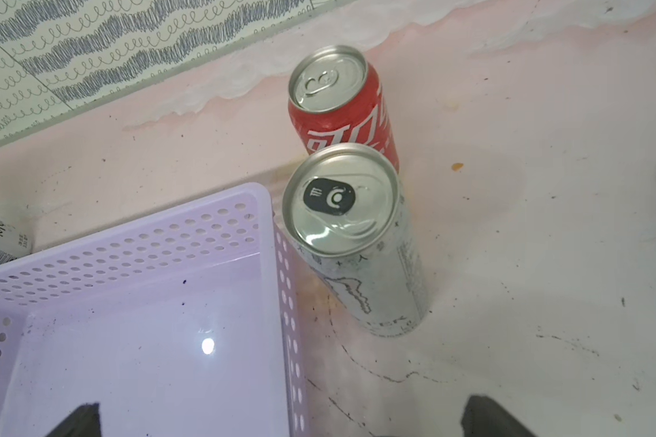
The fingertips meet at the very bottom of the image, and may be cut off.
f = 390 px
gripper-frame up/down to the silver can at (345, 212) (meters) = up by 0.008
jaw tips to the basket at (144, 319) forward along the gripper's pointing direction (meters) = 0.214
the basket left or right of hand = left
remaining end effector advance to the silver can at (345, 212) (meters) = 0.088
